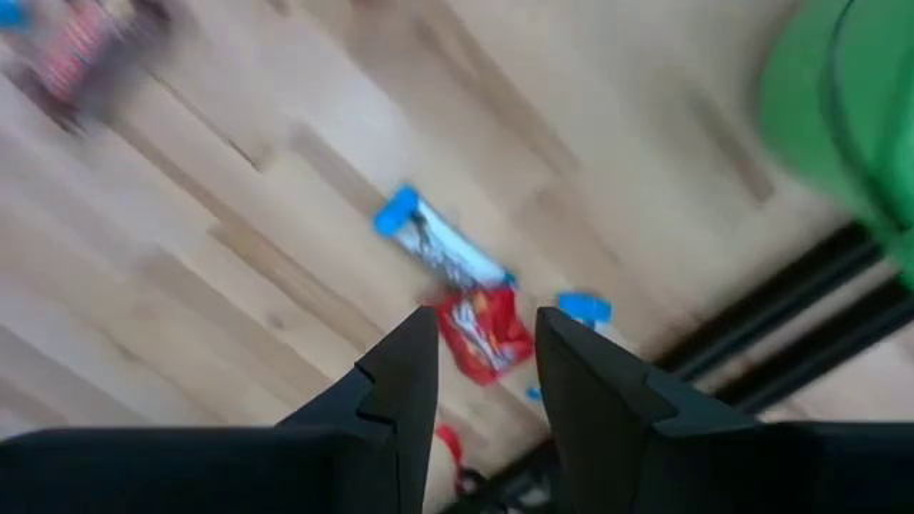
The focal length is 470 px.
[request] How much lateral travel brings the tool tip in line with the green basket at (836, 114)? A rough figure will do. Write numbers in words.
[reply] thirteen centimetres right
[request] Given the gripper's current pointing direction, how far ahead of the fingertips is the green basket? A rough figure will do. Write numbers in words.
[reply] eight centimetres
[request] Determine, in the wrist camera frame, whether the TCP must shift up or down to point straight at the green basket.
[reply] up
